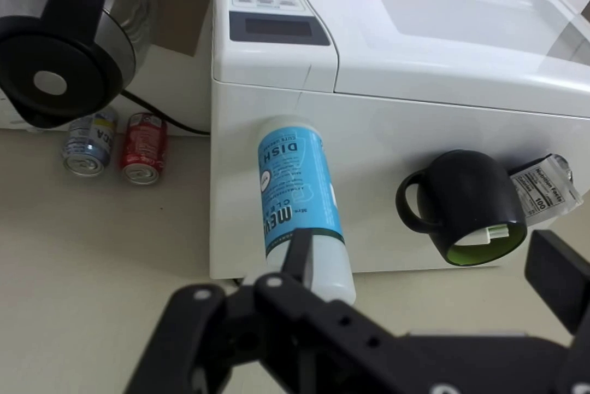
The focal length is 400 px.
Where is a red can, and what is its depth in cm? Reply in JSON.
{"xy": [142, 162], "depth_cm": 63.6}
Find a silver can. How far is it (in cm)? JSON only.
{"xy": [86, 151], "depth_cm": 60.4}
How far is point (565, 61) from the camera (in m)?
0.461
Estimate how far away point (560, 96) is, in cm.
41.8
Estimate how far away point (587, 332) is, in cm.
8.8
